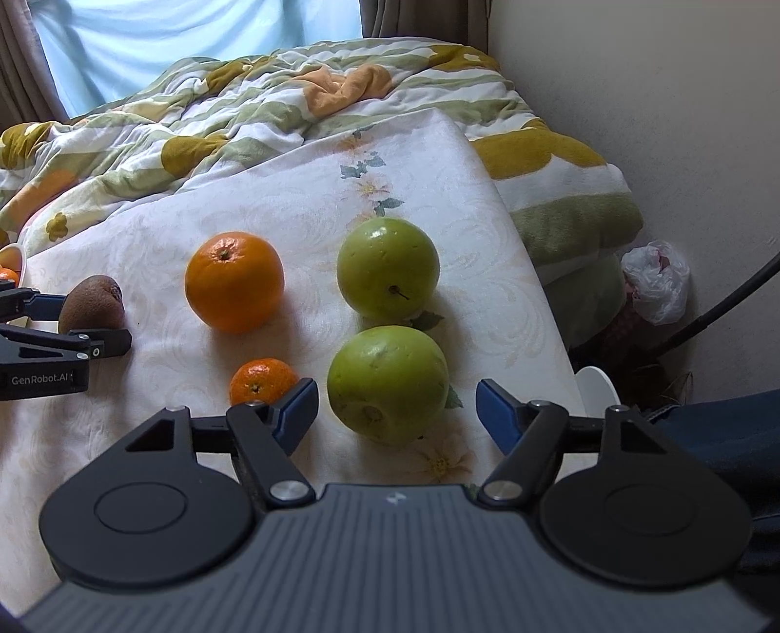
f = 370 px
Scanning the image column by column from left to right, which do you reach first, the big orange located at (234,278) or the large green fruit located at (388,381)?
the big orange
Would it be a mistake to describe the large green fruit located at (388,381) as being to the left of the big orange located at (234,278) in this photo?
yes
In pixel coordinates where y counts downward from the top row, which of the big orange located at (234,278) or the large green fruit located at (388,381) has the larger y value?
the large green fruit
